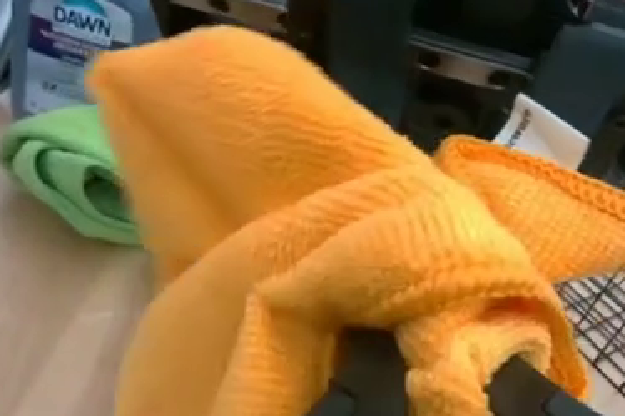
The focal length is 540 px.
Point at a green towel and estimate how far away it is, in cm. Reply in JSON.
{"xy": [55, 152], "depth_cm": 30.8}
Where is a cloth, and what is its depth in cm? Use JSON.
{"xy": [320, 233], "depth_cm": 9.6}
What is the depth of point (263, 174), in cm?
10.8
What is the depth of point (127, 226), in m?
0.34
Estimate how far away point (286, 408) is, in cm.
8.9
